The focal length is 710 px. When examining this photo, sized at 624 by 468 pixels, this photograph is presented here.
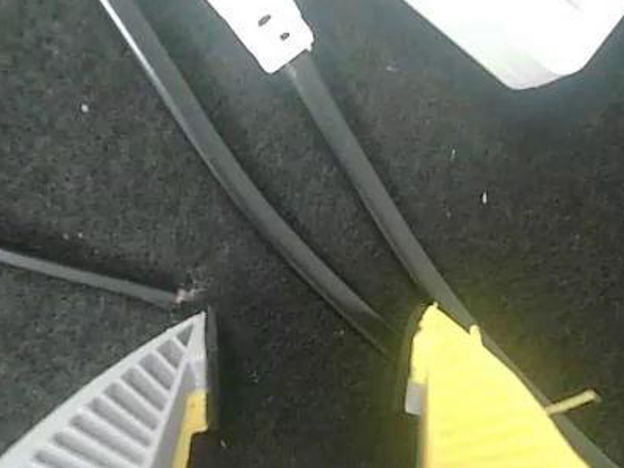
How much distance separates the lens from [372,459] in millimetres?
127

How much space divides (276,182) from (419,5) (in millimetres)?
35

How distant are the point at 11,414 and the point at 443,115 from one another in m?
0.09

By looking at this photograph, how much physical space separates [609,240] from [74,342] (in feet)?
0.31

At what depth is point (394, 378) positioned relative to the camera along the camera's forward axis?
125 millimetres

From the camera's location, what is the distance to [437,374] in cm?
9.8

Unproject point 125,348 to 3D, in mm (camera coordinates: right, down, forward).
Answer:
(-31, 19, 118)

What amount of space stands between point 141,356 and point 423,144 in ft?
0.19

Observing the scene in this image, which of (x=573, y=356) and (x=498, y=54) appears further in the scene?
(x=573, y=356)

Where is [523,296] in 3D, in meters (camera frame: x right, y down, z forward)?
(0.037, 0.011, 0.126)

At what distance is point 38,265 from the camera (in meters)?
0.11

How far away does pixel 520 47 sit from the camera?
101mm

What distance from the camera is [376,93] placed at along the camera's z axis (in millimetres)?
116

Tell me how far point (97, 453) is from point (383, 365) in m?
0.05

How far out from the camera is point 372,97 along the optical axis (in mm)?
117

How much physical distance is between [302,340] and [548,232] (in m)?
0.05

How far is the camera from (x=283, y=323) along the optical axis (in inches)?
4.75

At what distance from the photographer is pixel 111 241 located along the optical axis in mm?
115

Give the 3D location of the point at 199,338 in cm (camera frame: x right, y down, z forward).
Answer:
(-1.8, 1.6, 11.1)
